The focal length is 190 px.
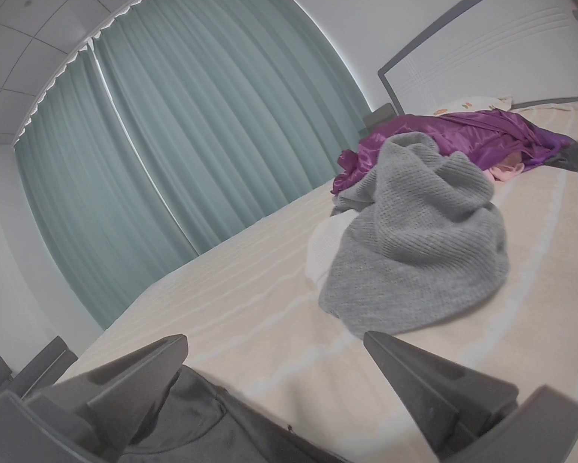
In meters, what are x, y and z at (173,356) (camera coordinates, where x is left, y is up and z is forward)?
(0.054, -0.059, 0.071)

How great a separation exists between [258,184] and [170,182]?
653 mm

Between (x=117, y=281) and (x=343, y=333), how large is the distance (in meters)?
2.053

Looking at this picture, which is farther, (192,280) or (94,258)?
(94,258)

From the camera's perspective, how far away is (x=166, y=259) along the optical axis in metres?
1.344

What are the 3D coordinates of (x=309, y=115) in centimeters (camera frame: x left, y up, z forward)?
(-16.2, 82.8, 128.7)

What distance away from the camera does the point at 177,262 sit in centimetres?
135.7

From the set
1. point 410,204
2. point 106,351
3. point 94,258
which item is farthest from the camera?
point 94,258

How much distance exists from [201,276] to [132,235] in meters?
1.201

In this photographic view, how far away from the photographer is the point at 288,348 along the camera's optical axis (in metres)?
0.164

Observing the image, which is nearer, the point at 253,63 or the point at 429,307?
the point at 429,307

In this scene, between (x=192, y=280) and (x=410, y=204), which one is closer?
(x=410, y=204)

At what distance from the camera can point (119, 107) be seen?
1.031m

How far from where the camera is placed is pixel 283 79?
1.192 m

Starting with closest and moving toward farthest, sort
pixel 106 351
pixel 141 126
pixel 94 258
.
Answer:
1. pixel 106 351
2. pixel 141 126
3. pixel 94 258

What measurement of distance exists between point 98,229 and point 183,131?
3.793ft

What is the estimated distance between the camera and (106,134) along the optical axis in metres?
1.068

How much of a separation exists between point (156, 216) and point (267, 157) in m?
0.936

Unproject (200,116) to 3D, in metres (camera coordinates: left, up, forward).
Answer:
(0.602, 0.814, 1.167)

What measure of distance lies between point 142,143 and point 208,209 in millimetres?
736

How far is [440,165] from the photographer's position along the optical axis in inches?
5.29

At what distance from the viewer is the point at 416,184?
5.35 inches

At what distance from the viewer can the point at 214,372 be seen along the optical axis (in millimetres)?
166
